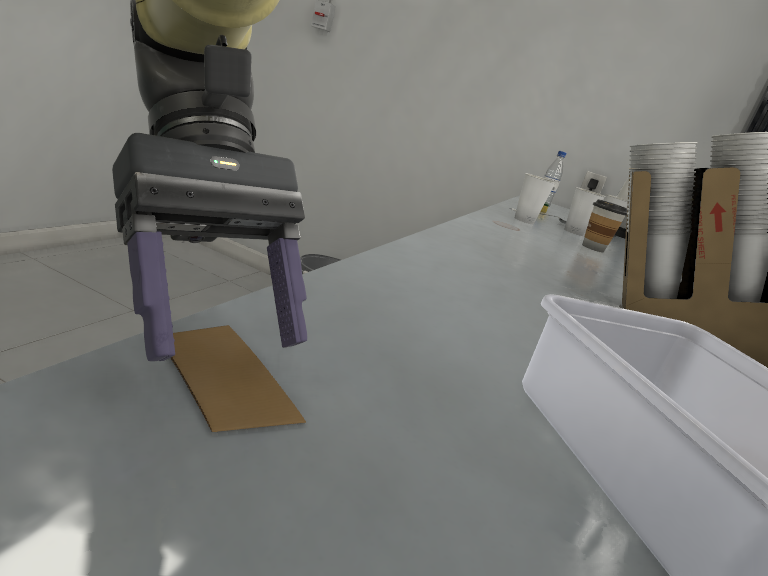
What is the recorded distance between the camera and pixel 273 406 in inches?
12.93

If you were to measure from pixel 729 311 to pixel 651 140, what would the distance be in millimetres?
1568

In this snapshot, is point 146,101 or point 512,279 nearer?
point 146,101

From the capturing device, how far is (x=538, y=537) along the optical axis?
0.948 ft

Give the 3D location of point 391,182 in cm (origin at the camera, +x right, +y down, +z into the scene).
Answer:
(3.7, -51.8, 249.3)

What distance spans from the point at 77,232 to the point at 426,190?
1.734 m

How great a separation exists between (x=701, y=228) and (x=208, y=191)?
2.246 ft

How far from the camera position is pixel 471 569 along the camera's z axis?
25.5cm

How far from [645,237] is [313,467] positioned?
0.645m

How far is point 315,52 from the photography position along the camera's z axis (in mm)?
2497

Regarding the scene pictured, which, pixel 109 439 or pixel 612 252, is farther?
pixel 612 252

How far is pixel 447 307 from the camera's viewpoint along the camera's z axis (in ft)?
1.979

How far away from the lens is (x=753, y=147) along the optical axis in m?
0.683

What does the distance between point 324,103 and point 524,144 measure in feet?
3.310

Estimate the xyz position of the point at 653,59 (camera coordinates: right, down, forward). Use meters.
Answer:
(1.050, -0.890, 1.977)

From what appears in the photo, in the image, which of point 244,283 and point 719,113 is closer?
point 719,113

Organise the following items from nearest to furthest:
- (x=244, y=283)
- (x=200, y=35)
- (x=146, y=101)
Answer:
(x=200, y=35) → (x=146, y=101) → (x=244, y=283)

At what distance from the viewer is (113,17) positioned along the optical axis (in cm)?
227.9

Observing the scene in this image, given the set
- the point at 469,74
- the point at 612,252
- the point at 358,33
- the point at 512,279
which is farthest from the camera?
the point at 358,33

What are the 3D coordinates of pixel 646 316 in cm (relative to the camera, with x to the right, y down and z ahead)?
(24.4, 2.6, 47.2)

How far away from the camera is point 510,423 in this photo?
0.397 m

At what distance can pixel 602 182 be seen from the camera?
83.87 inches

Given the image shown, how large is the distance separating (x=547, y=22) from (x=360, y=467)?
2.258 metres
